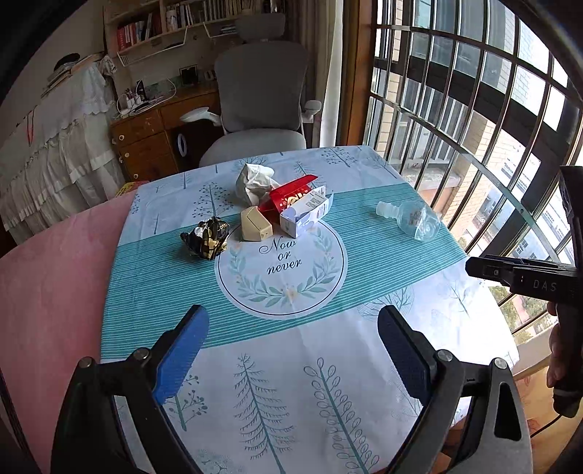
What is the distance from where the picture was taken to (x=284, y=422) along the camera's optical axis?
0.195m

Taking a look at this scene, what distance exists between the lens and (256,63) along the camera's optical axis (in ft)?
2.681

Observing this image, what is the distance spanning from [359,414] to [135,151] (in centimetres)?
152.4

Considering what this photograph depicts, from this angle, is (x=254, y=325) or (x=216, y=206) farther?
(x=216, y=206)

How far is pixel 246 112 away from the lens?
99.4cm

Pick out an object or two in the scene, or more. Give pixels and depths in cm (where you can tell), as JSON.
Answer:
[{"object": "crumpled black-and-gold wrapper", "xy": [206, 239], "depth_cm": 29.7}, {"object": "barred window", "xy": [473, 109]}, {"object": "red box", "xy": [288, 193], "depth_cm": 35.9}, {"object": "wooden desk", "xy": [153, 135], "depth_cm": 100.7}, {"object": "pink cloth", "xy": [55, 292]}, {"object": "crushed clear plastic bottle", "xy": [412, 220]}]

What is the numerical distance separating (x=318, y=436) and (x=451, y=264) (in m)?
0.340

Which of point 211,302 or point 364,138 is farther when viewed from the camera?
point 364,138

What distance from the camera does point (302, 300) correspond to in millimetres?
295

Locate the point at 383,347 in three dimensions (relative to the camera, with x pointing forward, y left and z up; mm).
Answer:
(248, -117, -127)

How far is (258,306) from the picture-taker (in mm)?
290

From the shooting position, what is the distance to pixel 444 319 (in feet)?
0.859

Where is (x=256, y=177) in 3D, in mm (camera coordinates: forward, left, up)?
(378, 60, 121)

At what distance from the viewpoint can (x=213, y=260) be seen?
13.20 inches

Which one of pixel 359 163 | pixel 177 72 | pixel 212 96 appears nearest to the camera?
pixel 359 163

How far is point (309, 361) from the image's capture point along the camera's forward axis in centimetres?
24.3

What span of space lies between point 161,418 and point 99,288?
0.633m

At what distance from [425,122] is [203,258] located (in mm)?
849
